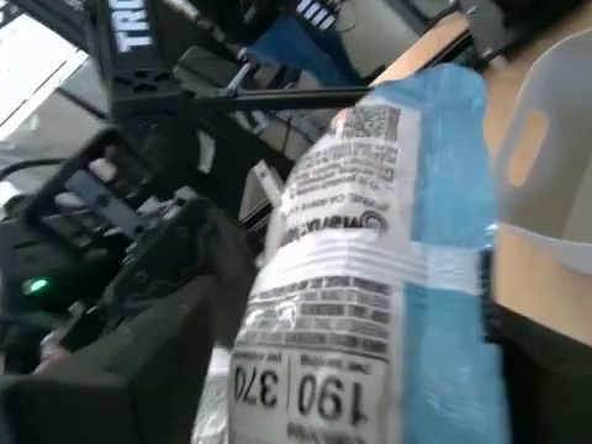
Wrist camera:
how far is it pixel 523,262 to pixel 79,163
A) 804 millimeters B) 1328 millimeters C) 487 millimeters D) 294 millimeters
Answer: D) 294 millimeters
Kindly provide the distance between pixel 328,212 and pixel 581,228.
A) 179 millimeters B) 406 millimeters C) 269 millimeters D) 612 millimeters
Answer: C) 269 millimeters
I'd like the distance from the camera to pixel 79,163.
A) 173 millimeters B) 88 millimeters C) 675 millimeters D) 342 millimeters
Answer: A) 173 millimeters
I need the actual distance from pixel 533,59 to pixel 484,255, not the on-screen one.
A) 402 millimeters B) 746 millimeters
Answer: A) 402 millimeters
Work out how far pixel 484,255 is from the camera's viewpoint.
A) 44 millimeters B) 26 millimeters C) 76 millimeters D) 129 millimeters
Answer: C) 76 millimeters
